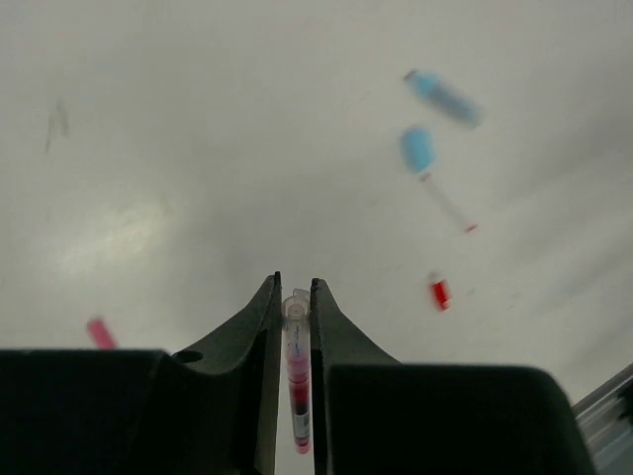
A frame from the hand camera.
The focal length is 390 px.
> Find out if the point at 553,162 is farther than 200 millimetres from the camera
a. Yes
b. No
a. Yes
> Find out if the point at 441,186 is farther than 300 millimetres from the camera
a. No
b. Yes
b. Yes
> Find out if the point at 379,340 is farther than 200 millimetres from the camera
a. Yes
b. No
a. Yes
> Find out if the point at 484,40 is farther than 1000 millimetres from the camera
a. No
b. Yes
a. No
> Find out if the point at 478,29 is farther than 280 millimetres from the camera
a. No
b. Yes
b. Yes
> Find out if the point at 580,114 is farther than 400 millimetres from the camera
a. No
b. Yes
b. Yes
